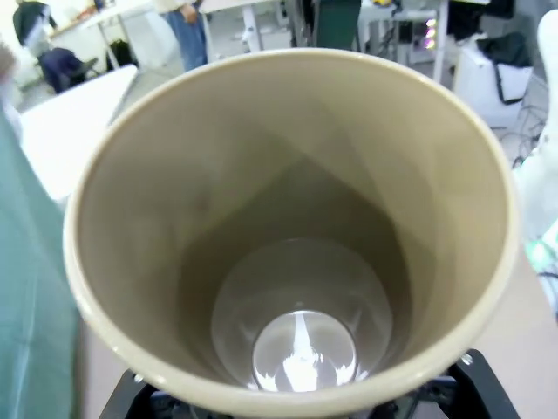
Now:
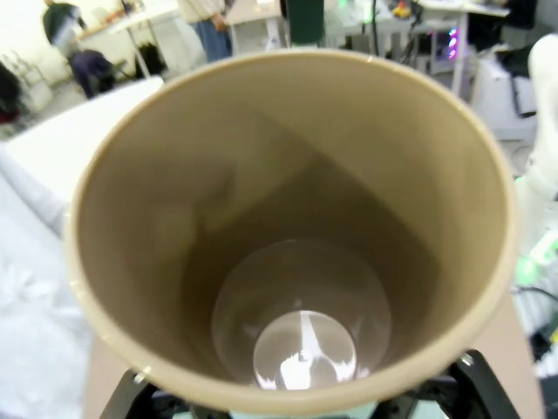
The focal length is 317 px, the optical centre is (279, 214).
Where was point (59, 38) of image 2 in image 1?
[30, 39]
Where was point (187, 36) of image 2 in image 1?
[158, 29]
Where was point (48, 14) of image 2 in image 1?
[18, 13]
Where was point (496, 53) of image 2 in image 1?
[477, 41]
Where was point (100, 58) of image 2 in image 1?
[71, 57]
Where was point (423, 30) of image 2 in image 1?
[403, 17]
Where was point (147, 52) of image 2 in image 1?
[118, 48]
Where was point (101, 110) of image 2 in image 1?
[70, 103]
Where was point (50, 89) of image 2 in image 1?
[20, 92]
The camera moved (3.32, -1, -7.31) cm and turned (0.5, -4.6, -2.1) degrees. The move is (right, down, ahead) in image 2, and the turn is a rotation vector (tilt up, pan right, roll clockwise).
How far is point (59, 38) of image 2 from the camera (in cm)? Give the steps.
Same point in image 1: (30, 39)
Lens distortion: too large to triangulate
Estimated depth ≈ 312.6 cm
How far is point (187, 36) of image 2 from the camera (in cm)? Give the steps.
Same point in image 1: (158, 29)
Lens distortion: too large to triangulate
Estimated depth ≈ 320.9 cm
